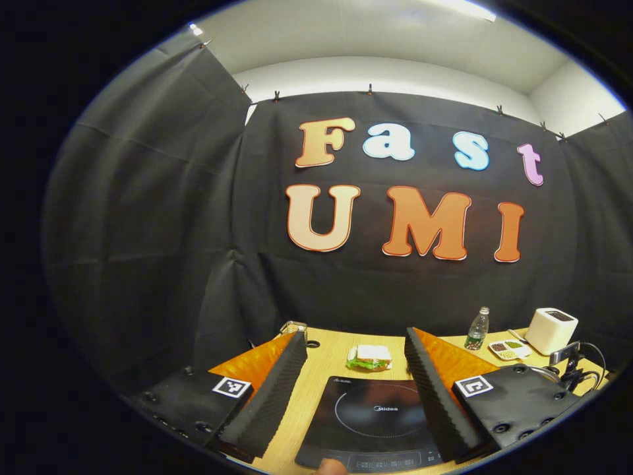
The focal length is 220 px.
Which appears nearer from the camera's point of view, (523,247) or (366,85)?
(523,247)

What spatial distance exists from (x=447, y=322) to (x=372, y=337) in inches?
13.12

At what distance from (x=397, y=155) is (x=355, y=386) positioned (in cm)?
96.1

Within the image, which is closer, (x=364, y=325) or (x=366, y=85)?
(x=364, y=325)

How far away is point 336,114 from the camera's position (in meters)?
0.920

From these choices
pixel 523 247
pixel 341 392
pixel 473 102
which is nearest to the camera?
pixel 341 392

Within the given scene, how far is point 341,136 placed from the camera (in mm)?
897

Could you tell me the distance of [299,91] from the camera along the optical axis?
3.588 ft

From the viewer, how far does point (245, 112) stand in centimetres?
99.9

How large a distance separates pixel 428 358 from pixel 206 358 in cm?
80.6

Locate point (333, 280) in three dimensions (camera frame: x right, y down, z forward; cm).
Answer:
(6.5, 19.8, 83.4)

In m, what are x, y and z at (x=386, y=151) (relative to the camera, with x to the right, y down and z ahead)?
(0.294, -0.437, 0.827)

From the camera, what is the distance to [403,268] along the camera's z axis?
2.500 ft

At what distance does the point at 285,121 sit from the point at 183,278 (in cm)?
97.8

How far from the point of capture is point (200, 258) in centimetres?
67.7

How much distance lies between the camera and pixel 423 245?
74.9 centimetres

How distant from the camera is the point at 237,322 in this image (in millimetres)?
777

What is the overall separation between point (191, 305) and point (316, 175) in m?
0.775

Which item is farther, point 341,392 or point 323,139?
point 323,139

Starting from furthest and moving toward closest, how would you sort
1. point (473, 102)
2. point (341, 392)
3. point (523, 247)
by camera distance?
1. point (473, 102)
2. point (523, 247)
3. point (341, 392)

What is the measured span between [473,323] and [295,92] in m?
1.687

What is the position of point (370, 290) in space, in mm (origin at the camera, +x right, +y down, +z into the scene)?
(208, 240, 790)

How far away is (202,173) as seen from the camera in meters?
0.720
